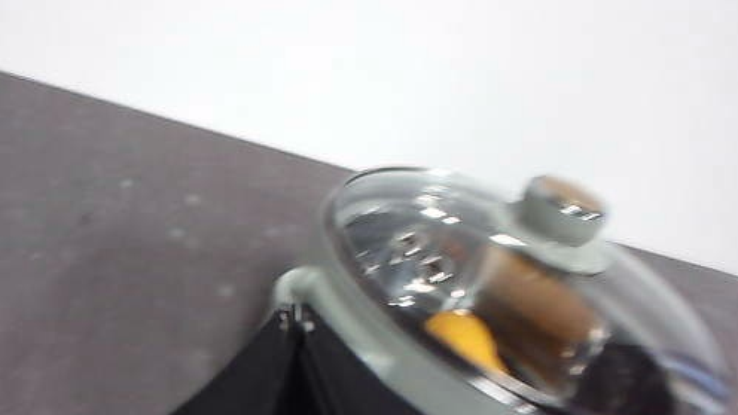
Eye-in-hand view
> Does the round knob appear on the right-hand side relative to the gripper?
Yes.
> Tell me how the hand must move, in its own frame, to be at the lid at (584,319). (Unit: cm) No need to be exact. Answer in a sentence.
Move 19 centimeters right, 16 centimeters down and 27 centimeters forward.
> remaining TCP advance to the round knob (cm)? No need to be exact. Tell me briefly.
About 22 centimeters along the axis.
